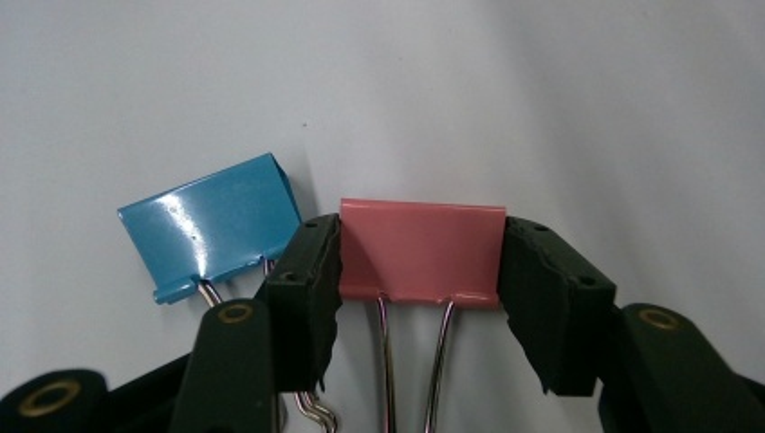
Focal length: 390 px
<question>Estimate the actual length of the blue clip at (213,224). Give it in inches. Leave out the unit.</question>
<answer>1.6</answer>
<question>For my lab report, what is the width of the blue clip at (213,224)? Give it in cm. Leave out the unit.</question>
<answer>2.5</answer>
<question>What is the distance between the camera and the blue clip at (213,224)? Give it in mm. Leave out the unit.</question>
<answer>98</answer>
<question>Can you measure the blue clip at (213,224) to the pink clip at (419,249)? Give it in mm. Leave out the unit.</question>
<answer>51</answer>
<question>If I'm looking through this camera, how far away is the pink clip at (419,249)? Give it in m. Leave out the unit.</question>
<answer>0.089</answer>
